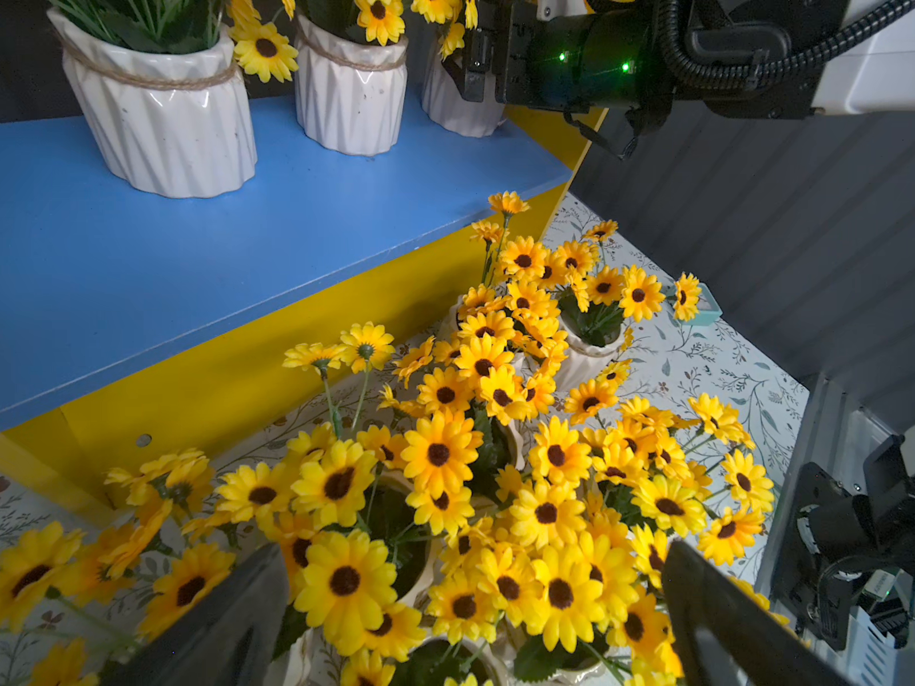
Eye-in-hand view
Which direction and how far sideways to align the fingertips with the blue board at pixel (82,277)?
Left by 209 millimetres
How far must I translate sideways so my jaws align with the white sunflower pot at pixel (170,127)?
Left by 175 millimetres
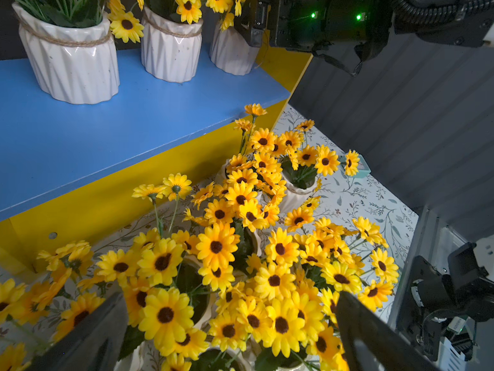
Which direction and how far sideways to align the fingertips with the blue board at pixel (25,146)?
Left by 203 millimetres
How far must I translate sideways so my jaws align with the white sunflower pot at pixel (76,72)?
Left by 169 millimetres
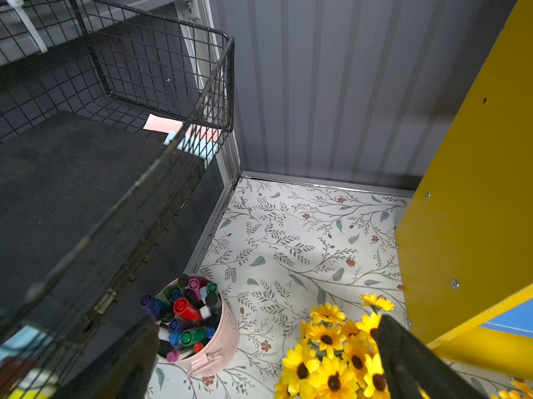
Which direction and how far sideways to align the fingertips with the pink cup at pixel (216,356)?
Left by 60 millimetres
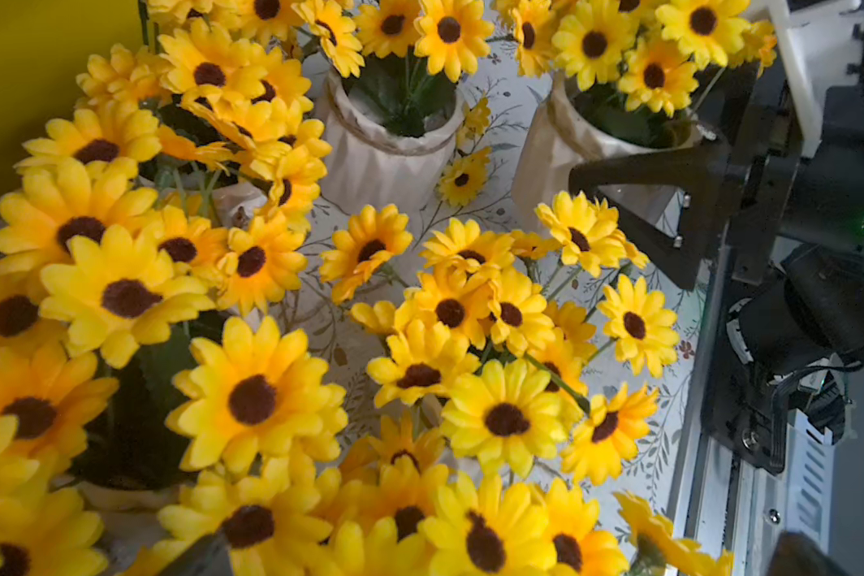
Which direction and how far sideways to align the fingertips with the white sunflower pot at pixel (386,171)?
Left by 67 millimetres
